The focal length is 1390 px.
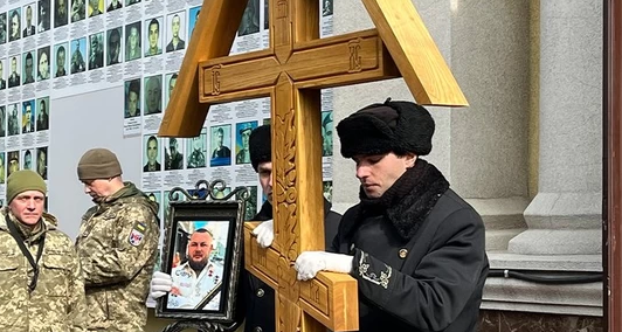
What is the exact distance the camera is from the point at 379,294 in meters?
3.52

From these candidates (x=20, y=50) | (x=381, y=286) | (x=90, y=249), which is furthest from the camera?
(x=20, y=50)

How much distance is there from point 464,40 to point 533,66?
39cm

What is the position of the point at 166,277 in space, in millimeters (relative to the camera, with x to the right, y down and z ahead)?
(-561, 434, 5383)

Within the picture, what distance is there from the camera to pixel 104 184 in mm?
7466

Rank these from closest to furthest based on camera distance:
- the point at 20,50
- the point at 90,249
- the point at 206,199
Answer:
the point at 206,199 → the point at 90,249 → the point at 20,50

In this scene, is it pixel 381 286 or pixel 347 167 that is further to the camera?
pixel 347 167

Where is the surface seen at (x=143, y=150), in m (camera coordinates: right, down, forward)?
(-1.05, -0.10, 8.63)

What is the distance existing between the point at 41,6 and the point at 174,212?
4.57m

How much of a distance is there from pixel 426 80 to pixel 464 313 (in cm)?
82

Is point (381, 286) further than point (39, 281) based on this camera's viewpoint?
No

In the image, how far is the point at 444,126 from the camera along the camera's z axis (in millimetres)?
6254

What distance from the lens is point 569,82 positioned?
581 cm

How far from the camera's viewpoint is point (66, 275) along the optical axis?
7.05 meters

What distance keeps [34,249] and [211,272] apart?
1743 millimetres

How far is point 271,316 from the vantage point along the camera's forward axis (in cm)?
474

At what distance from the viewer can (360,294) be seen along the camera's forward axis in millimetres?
3559

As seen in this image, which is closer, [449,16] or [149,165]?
[449,16]

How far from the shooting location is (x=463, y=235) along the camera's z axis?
370 cm

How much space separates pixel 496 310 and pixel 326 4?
1974mm

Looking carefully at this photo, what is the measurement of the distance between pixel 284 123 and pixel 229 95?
27cm

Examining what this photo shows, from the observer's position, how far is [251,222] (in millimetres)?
4038

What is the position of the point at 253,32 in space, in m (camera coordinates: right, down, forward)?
(-0.32, -0.73, 7.59)
